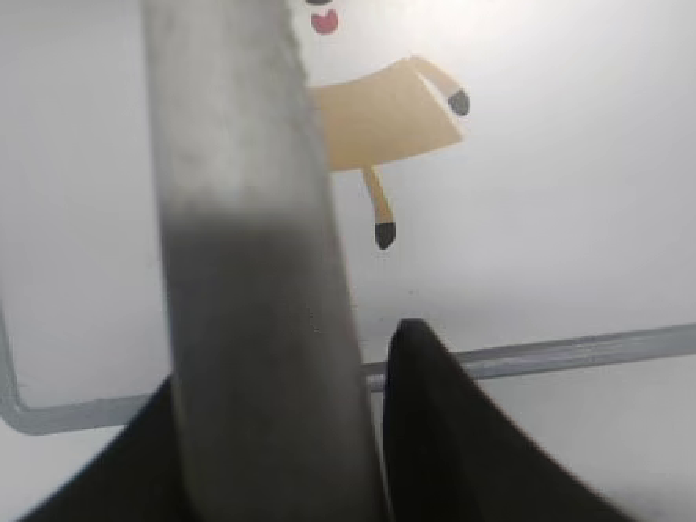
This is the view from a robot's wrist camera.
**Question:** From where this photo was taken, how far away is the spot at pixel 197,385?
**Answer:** 8cm.

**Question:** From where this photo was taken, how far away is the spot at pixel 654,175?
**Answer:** 19cm.

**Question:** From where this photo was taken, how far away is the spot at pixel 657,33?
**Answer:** 18cm.

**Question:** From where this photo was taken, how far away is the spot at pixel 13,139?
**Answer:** 21cm.

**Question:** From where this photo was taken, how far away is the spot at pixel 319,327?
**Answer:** 8cm.

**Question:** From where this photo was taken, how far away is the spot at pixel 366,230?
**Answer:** 20cm.

